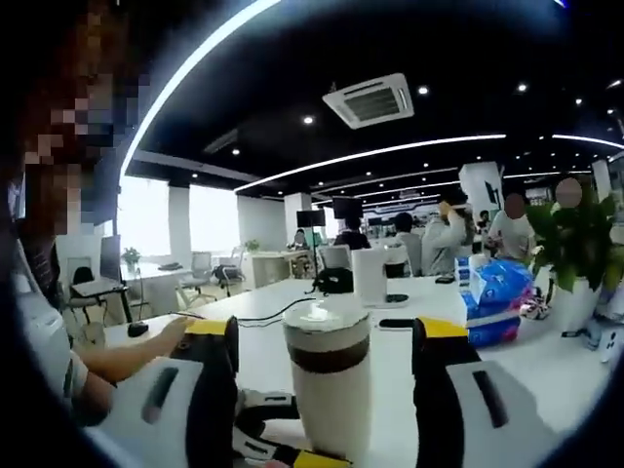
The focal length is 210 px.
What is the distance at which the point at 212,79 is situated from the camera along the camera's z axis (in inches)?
70.92

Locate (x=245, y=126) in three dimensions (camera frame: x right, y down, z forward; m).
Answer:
(-1.354, -1.805, 3.088)

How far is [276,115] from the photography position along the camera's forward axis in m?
2.920

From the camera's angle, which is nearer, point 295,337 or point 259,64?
point 295,337

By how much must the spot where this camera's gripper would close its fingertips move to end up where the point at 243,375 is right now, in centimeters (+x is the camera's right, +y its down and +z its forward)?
(-17.3, 24.2, 19.0)

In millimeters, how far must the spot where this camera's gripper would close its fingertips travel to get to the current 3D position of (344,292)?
857

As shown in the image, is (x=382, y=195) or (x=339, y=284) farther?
(x=382, y=195)

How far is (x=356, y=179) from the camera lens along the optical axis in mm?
5573

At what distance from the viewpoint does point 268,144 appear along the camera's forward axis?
3.894 meters

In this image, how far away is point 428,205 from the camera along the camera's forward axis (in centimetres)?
525.0

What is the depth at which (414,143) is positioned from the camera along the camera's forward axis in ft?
12.306

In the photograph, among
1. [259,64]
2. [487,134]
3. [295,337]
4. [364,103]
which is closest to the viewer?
[295,337]

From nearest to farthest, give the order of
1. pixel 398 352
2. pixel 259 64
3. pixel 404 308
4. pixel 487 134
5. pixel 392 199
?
1. pixel 398 352
2. pixel 404 308
3. pixel 259 64
4. pixel 487 134
5. pixel 392 199

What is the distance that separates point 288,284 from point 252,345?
79.2cm

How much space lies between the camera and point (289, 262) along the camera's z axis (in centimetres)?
420.2

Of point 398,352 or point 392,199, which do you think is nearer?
point 398,352

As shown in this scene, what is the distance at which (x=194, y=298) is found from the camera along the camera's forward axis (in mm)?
2707

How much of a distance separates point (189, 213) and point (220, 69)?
3902 millimetres

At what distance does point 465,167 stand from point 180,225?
7729 mm

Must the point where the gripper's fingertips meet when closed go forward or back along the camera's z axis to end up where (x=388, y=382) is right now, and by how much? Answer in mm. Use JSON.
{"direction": "forward", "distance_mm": 151}

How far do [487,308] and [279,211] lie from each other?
644.1 centimetres

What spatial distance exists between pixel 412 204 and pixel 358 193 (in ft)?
5.222

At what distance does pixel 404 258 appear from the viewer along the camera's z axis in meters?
0.677

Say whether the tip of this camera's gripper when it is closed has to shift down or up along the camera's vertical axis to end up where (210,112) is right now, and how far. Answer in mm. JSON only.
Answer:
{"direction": "up", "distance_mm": 1882}

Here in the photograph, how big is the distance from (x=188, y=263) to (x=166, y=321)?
15.232 feet

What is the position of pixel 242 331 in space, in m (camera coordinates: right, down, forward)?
(-0.247, 0.314, 0.541)

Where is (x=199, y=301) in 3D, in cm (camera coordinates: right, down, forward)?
(-197.1, 115.4, 271.4)
